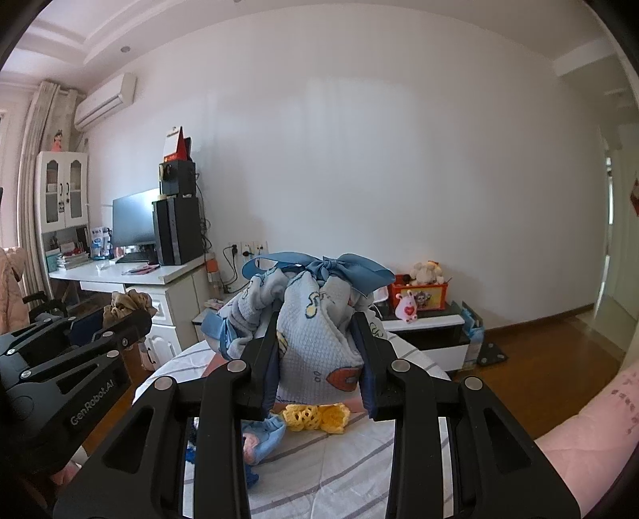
what depth is the spot at pixel (352, 208) at
No need to be exact. Write numbers in words. one hundred forty-six centimetres
Is the spot at pixel (349, 290) nearer to the camera than the spot at pixel (508, 319), or the other way round? the spot at pixel (349, 290)
Which has the lower depth value, the spot at pixel (363, 134) or the spot at pixel (163, 332)? the spot at pixel (163, 332)
How far from the camera would you say the spot at pixel (193, 86) is? No need to be exact. Write numbers in words. one hundred thirty-four centimetres
In this picture, how far from the camera is the spot at pixel (211, 292)? No need to be exact. Write numbers in words. one hundred forty-eight centimetres
Find the real distance, not the image one, between the spot at pixel (363, 134) and the spot at pixel (352, 208). No need to be exact. Write numbers in words. forty-eight centimetres
Give me the direct distance from the spot at pixel (163, 332) to the spot at pixel (193, 86). No need to be exact. Write numbers in words. one hundred seventy centimetres
